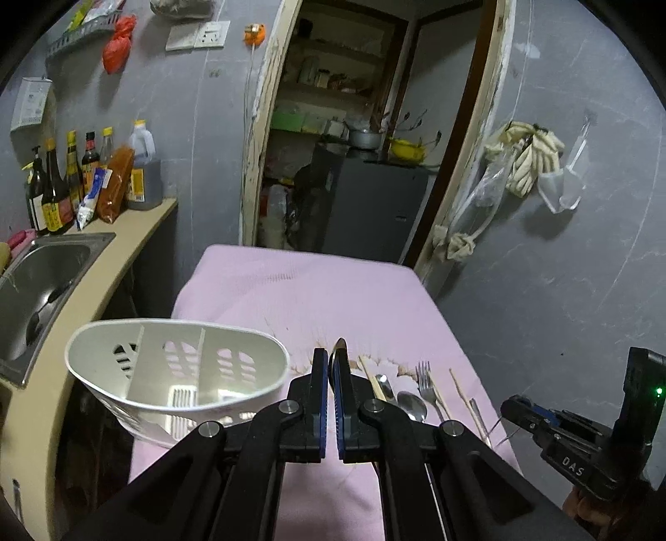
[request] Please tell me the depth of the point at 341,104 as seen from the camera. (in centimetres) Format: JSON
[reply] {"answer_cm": 158.8}
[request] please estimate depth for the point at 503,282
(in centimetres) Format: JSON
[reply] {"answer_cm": 74.0}
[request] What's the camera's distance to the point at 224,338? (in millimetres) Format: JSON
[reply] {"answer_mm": 192}
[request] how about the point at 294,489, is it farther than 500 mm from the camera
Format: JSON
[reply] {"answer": false}
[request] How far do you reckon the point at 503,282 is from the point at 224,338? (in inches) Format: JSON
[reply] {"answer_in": 34.7}
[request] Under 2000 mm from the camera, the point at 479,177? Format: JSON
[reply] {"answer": true}
